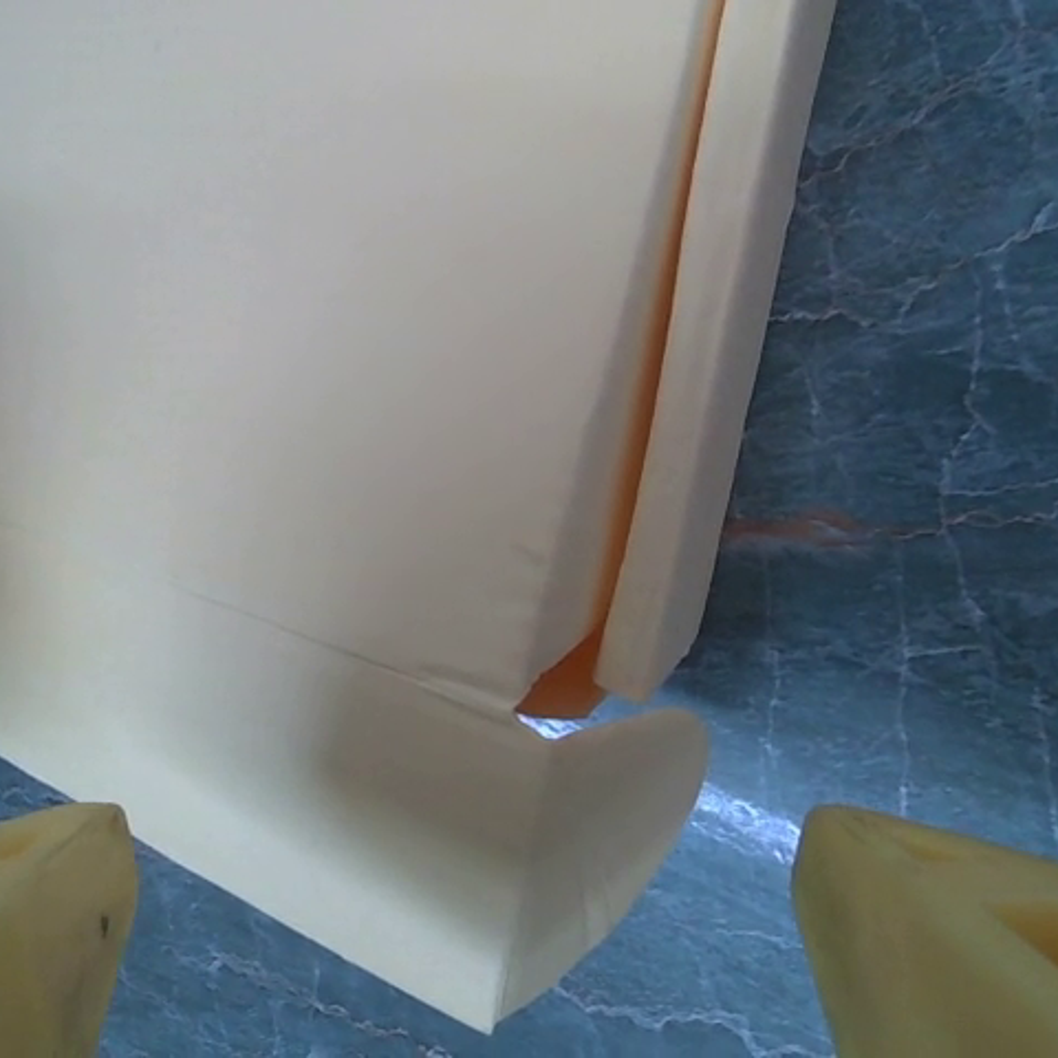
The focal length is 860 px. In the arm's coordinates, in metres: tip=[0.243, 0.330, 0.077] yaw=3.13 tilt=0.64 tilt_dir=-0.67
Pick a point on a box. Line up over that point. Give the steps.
Box: pixel (276, 331)
Spot straight below the gripper: (485, 829)
Gap right in the picture: about -0.034 m
Gap up in the picture: about 0.059 m
Picture right, in the arm's axes = (cos(yaw), sin(yaw)) = (cos(3.13), sin(3.13)) = (-1.000, 0.012)
Picture up, in the arm's axes = (-sin(yaw), cos(yaw)) = (-0.012, -1.000)
Move = gap right * picture right + gap up * picture up = -0.034 * (-1.000, 0.012) + 0.059 * (-0.012, -1.000) = (0.033, -0.059) m
Target = tip + move = (0.243, 0.330) + (0.033, -0.059) = (0.276, 0.271) m
Distance to move = sqrt(0.033^2 + (-0.059)^2) = 0.068 m
Lined up before the move (within 0.02 m)? 0.068 >= 0.02, so no
